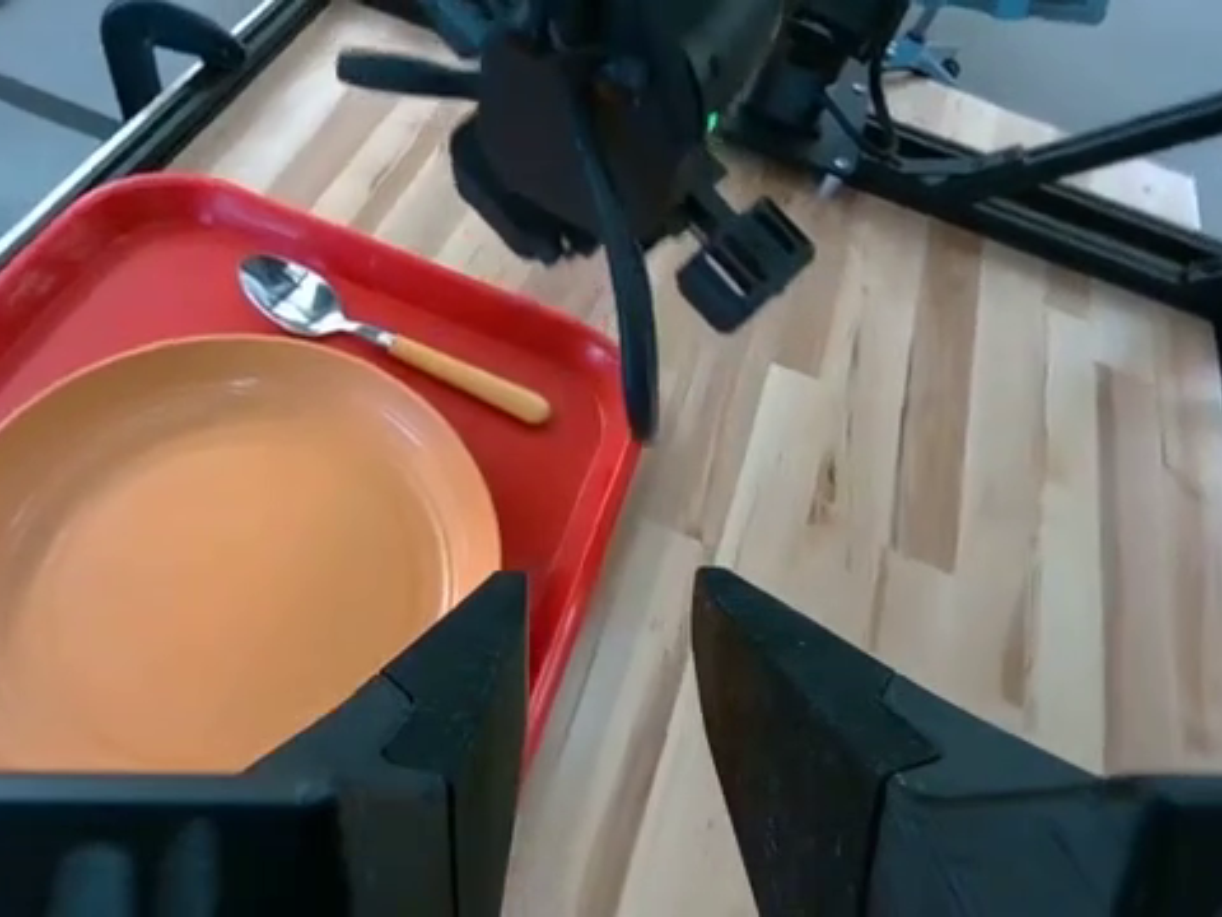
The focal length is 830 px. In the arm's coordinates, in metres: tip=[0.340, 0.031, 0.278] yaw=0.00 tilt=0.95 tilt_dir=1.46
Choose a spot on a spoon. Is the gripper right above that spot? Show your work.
Spoon: at (393, 345)
Going straight down, the gripper lands at: (471, 890)
Offset right in the image ~ -0.060 m
Offset up in the image ~ 0.278 m
Image right, in the arm's axes = (cos(yaw), sin(yaw)) = (cos(0.00), sin(0.00)) = (1.000, 0.000)
Image up, in the arm's axes = (-sin(yaw), cos(yaw)) = (0.000, 1.000)
Move = offset right * image right + offset up * image up = -0.060 * (1.000, 0.000) + 0.278 * (0.000, 1.000) = (-0.060, 0.278) m
Target = tip + move = (0.340, 0.031) + (-0.060, 0.278) = (0.280, 0.309) m
Distance to move = sqrt((-0.060)**2 + 0.278**2) = 0.284 m
Lined up (within 0.02 m)? 0.284 >= 0.02, so no
